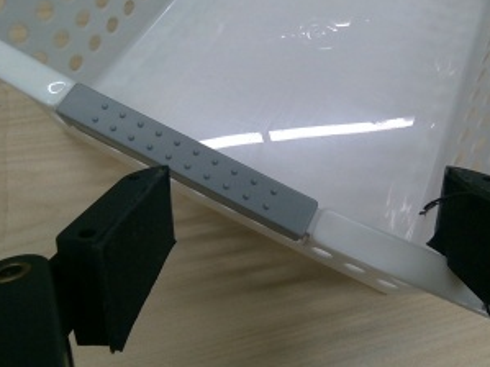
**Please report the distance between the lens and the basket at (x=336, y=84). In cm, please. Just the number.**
21.7

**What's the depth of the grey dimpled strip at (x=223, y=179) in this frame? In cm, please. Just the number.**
10.4

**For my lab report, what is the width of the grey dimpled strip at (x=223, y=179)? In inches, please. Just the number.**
0.4

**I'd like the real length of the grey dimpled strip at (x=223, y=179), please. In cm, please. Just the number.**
8.1

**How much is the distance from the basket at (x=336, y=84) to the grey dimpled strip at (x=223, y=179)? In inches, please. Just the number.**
5.4

